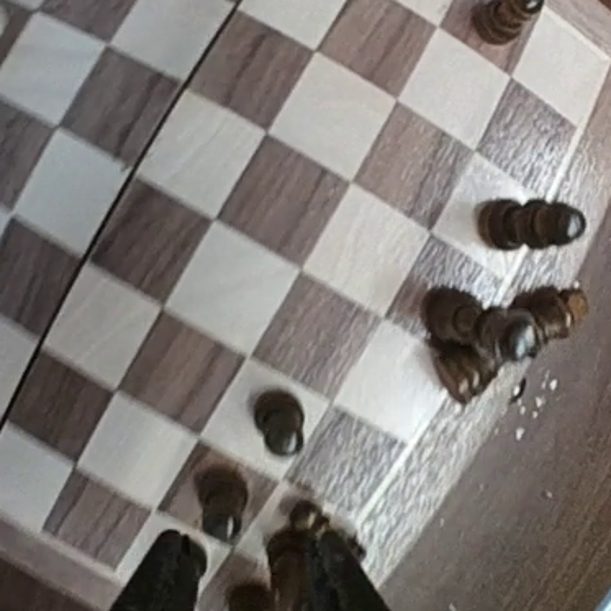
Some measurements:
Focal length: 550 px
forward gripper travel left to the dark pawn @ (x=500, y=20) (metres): 0.108
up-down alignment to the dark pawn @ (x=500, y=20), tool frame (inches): up by 3.8
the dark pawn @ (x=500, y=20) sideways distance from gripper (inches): right by 3.1
